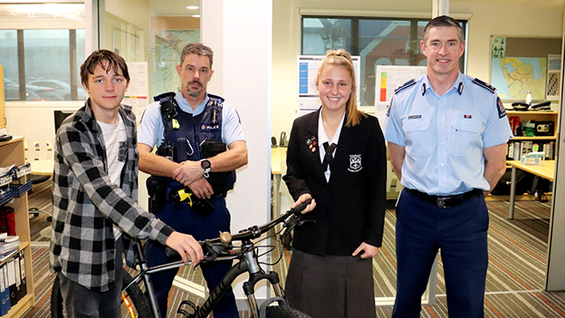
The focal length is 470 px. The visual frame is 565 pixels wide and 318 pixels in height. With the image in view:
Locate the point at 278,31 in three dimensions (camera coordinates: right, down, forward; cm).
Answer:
(-3, -87, 320)

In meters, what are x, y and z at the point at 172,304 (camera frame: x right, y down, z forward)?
(-0.81, 1.08, 3.46)

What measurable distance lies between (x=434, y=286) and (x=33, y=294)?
114 inches

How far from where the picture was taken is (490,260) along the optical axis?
181 inches

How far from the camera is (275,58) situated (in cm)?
320

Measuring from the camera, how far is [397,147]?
2.55 meters

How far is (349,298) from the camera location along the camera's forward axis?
2.10 m

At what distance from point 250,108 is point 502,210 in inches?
192

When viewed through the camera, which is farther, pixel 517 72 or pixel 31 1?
pixel 517 72

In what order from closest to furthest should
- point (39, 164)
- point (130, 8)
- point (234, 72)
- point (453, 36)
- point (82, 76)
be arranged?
point (82, 76)
point (453, 36)
point (234, 72)
point (130, 8)
point (39, 164)

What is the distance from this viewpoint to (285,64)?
126 inches

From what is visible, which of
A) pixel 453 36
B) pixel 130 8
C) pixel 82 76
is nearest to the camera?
pixel 82 76

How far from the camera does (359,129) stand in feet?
6.91

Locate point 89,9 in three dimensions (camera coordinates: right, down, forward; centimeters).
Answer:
(-156, -121, 378)

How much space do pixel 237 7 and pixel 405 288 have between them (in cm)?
201

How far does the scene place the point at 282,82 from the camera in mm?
3215

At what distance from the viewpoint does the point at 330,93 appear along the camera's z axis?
6.79ft

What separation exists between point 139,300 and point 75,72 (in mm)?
6293

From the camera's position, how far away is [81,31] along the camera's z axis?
736 cm

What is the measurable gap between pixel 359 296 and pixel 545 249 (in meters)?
3.79

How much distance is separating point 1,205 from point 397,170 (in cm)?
241

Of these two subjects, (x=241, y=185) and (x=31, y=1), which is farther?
(x=31, y=1)

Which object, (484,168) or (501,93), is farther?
(501,93)
